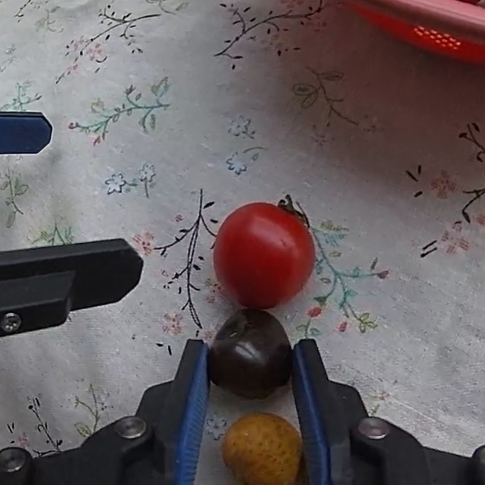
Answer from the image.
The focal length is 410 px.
Q: The red tomato is how far from the camera?
a: 11.6 centimetres b: 32.5 centimetres c: 16.4 centimetres d: 23.1 centimetres
A: a
Q: How wide is the dark plum, so I know how far to open the claw?
a: 4.6 centimetres b: 2.4 centimetres
A: b
Q: How much is the distance from the dark plum at pixel [250, 363] to the yellow-brown fruit at pixel [263, 452]?
a: 4.0 centimetres b: 2.7 centimetres
A: b
